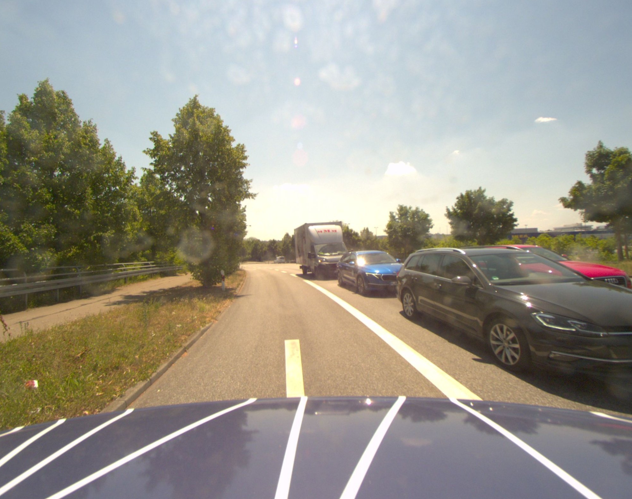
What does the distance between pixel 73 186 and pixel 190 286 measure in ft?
20.7

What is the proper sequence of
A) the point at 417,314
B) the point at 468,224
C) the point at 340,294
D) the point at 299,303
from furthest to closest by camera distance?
1. the point at 468,224
2. the point at 340,294
3. the point at 299,303
4. the point at 417,314

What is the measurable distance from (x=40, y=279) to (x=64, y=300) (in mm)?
1913

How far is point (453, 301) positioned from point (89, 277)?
45.0ft

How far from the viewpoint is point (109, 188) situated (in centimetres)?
1259

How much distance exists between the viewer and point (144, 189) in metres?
21.5

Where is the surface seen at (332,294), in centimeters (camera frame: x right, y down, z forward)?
(61, 169, 1086)

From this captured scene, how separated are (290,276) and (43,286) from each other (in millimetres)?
13318

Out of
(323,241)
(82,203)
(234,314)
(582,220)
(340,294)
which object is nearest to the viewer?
(234,314)

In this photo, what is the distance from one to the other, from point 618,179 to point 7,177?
30918 mm

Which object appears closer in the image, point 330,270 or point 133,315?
point 133,315

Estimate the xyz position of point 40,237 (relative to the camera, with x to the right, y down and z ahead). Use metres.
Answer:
(-8.51, -0.37, 8.61)

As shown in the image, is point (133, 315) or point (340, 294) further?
point (340, 294)

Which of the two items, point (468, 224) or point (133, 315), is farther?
point (468, 224)

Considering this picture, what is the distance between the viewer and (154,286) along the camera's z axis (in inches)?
599

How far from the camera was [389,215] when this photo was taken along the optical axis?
46.1m

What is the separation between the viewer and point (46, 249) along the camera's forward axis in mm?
10183

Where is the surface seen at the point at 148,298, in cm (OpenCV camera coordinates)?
(-628, 184, 1056)

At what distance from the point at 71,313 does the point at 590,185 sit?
30.0 meters

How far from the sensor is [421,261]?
20.0 ft

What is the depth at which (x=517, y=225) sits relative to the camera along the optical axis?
32.5 meters

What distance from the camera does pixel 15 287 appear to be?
830 cm

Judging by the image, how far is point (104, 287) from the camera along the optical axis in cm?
1265
